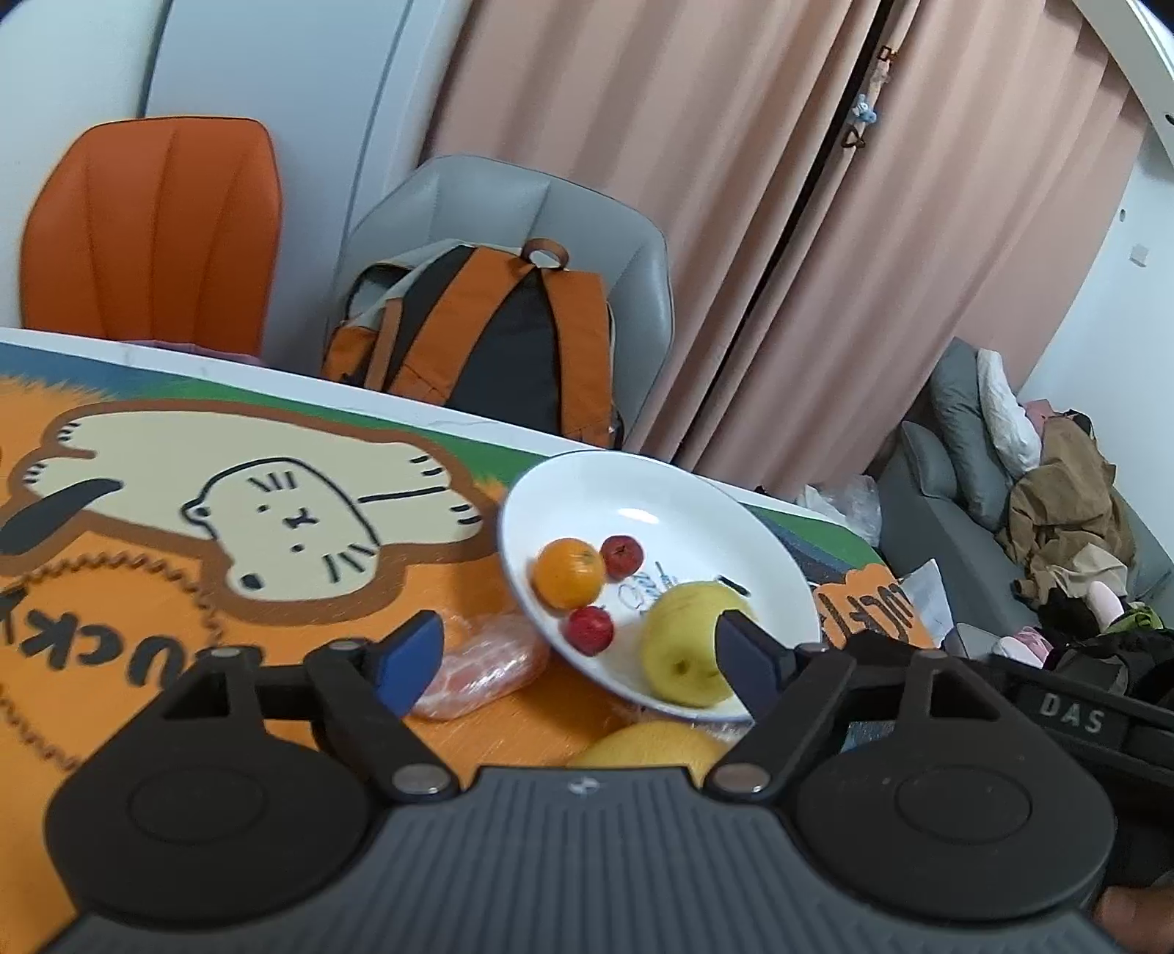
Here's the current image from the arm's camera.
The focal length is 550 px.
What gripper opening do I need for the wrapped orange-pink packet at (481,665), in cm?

approx. 3.0 cm

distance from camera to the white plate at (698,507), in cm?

approx. 38.5 cm

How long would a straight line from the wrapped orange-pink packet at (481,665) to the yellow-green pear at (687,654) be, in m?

approx. 0.093 m

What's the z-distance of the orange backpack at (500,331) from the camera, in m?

approx. 0.628 m

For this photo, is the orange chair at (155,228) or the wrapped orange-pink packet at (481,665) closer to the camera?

the wrapped orange-pink packet

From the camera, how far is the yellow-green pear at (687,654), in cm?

approx. 23.9 cm

